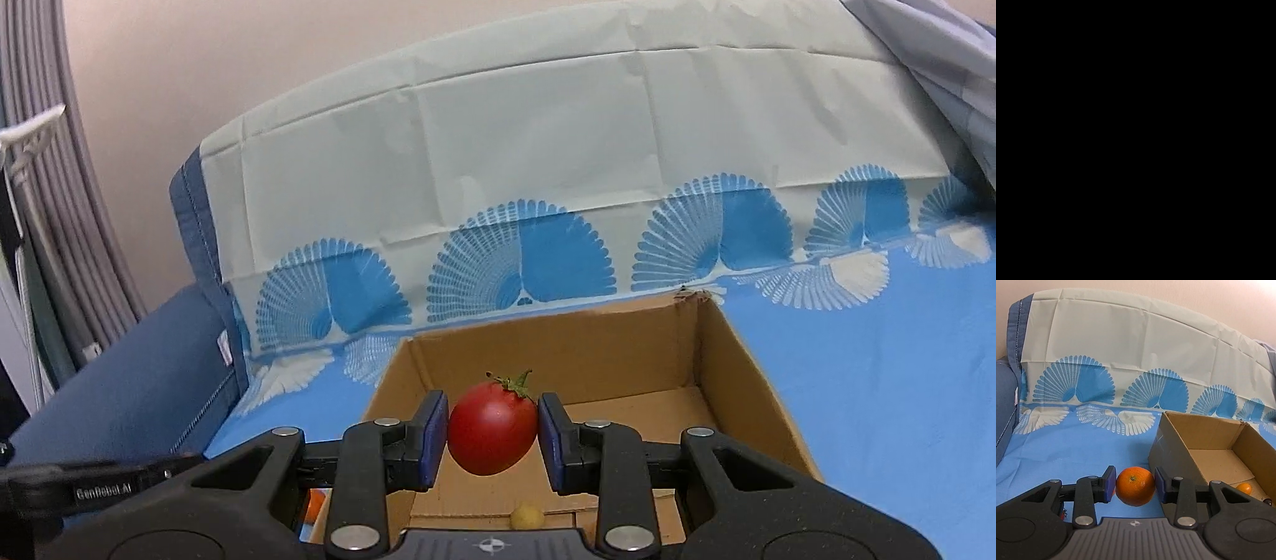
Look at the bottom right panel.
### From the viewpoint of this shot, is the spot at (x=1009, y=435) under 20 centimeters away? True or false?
False

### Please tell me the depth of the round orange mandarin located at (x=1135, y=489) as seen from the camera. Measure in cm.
12.4 centimeters

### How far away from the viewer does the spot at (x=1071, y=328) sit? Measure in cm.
46.4 centimeters

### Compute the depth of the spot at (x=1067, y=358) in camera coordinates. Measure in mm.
488 millimeters

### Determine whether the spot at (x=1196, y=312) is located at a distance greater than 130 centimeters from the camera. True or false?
False

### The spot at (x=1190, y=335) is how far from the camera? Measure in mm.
588 millimeters

